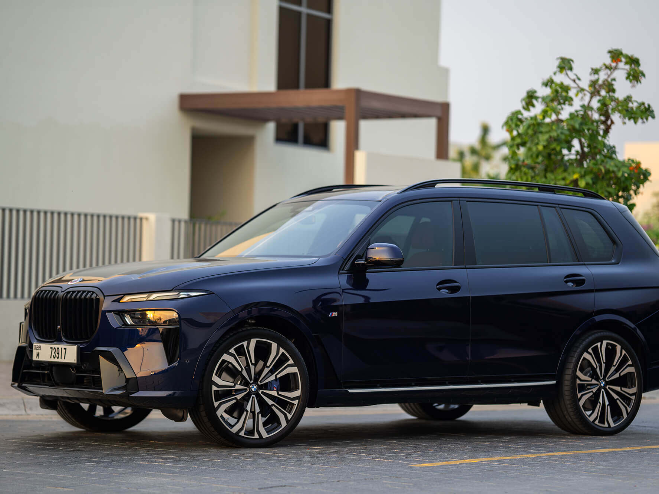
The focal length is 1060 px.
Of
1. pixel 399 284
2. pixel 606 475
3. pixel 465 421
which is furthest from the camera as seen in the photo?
pixel 465 421

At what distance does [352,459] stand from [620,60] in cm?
987

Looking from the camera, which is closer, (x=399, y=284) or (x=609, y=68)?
(x=399, y=284)

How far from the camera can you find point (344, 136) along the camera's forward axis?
2512 cm

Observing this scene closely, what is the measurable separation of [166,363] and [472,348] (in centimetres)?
247

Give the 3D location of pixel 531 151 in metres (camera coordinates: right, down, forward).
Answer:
(2.84, -1.34, 14.87)

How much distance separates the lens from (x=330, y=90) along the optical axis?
20.0 metres

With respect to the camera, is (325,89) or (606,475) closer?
(606,475)

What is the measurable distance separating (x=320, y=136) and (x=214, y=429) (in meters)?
18.1

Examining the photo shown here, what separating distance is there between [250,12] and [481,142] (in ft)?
187

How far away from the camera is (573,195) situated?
9435mm

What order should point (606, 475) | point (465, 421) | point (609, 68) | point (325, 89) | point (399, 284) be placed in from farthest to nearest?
point (325, 89)
point (609, 68)
point (465, 421)
point (399, 284)
point (606, 475)

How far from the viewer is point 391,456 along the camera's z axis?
24.2ft

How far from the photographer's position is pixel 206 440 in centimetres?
802

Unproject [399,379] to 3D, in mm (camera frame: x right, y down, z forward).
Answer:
(519, 981, 7863)

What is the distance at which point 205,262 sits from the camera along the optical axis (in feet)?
25.4

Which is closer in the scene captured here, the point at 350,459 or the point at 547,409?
the point at 350,459

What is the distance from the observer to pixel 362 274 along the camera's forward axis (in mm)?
7756

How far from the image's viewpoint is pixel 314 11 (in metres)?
24.6

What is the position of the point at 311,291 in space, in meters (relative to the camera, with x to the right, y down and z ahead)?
(-0.13, 0.31, 7.51)

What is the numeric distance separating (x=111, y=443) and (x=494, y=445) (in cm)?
290

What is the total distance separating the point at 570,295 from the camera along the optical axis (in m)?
8.65

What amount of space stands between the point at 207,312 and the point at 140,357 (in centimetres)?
53
